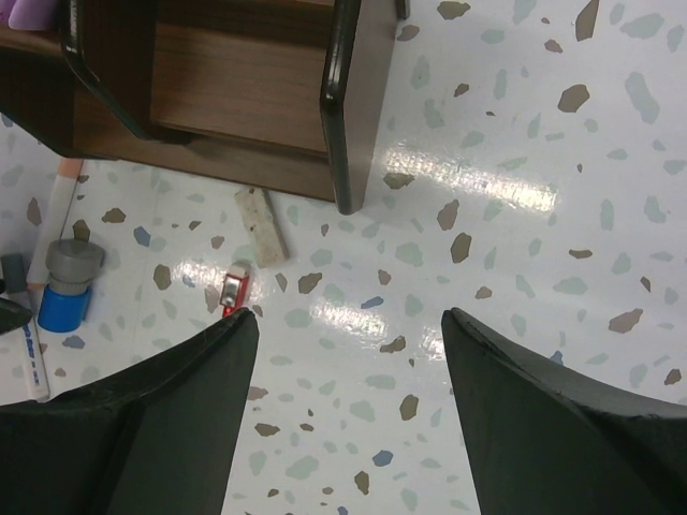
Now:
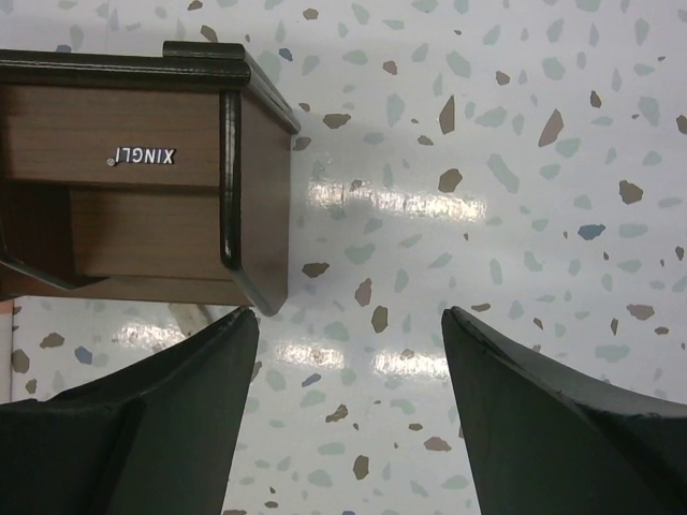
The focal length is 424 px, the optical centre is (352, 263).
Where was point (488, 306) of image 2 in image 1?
[590, 253]
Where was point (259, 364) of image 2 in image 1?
[318, 275]
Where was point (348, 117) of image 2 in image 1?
[467, 7]
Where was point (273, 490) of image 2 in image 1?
[311, 413]
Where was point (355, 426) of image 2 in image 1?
[411, 362]
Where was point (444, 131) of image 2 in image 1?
[579, 37]
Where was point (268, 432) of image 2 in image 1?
[317, 351]
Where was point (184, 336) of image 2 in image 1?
[245, 232]
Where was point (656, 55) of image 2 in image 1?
out of view
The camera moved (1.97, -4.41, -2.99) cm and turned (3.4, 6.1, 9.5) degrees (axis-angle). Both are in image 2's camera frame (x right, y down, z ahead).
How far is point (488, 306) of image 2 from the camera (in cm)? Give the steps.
In image 1: (590, 253)
Lens distortion: small
Without the rotation = (590, 253) rotated by (-3.4, -6.1, -9.5) degrees = (531, 244)
Disparity in y = 244 − 306 = -62 px
Pixels from centre = 244 − 263 = -19 px
Depth = (focal length × move down − pixels from centre × move ahead) / disparity = (424 × (-4.41) − (-19) × (-2.99)) / (-62) = (-1869.84 − 56.81) / (-62) = -1926.65 / (-62) = 31.1 cm
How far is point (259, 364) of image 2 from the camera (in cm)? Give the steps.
In image 1: (318, 275)
Lens distortion: small
Without the rotation = (318, 275) rotated by (-3.4, -6.1, -9.5) degrees = (277, 310)
Disparity in y = 310 − 364 = -54 px
Pixels from centre = 310 − 263 = 47 px
Depth = (focal length × move down − pixels from centre × move ahead) / disparity = (424 × (-4.41) − 47 × (-2.99)) / (-54) = (-1869.84 − (-140.53)) / (-54) = -1729.31 / (-54) = 32.0 cm
